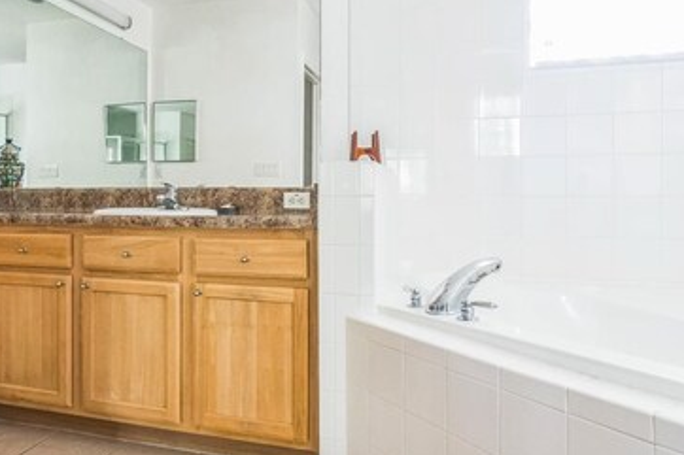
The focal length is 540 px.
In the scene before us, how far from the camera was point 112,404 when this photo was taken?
80.7 inches

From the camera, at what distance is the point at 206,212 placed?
7.47ft

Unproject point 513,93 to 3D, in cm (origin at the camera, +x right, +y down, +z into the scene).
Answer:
(63, -51, 212)

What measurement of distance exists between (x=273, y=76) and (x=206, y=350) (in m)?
1.17

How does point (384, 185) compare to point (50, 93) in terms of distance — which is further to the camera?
point (50, 93)

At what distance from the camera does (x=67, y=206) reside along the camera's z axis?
8.29 feet

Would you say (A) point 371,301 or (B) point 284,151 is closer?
(A) point 371,301

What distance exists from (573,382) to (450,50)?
53.9 inches

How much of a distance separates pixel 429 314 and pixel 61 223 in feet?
4.83

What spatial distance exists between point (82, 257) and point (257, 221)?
0.77m

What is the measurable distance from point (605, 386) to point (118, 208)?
2018 millimetres

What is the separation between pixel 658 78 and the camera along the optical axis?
6.66ft

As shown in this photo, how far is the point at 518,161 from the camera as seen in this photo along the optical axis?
2.13m

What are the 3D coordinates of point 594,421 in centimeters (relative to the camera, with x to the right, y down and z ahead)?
(46, 36, 114)

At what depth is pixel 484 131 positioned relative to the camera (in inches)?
84.3

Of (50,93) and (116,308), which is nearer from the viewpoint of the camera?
(116,308)

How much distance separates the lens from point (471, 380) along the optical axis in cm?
138

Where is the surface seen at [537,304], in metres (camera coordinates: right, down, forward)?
(0.67, 0.26, 2.06)

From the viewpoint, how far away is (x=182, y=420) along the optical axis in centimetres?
201

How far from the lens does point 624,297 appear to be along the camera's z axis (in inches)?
79.1

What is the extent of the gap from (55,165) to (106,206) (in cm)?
39
